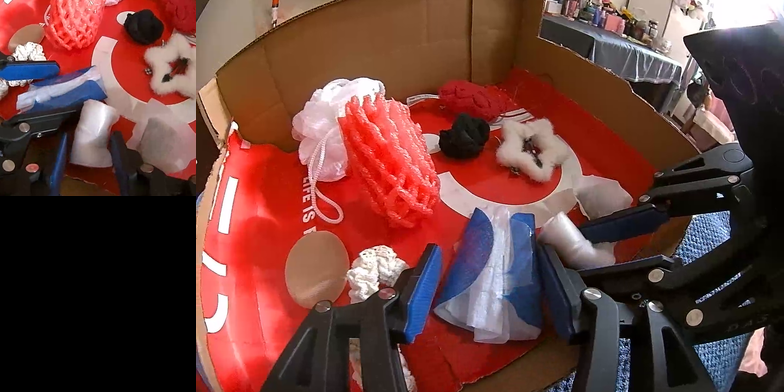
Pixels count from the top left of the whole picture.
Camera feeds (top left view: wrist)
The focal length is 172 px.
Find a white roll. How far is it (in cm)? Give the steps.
Position in the image: (92, 136)
Edges: (89, 167), (101, 102)
Size in pixels = √((101 − 89)² + (167 − 102)²) = 66 px
True size ≈ 4.5 cm
Depth = focal length × true size ÷ size in pixels = 172 × 4.5 ÷ 66 = 11.7 cm
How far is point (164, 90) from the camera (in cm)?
13.5
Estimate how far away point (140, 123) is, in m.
0.12
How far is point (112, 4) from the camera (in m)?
0.21
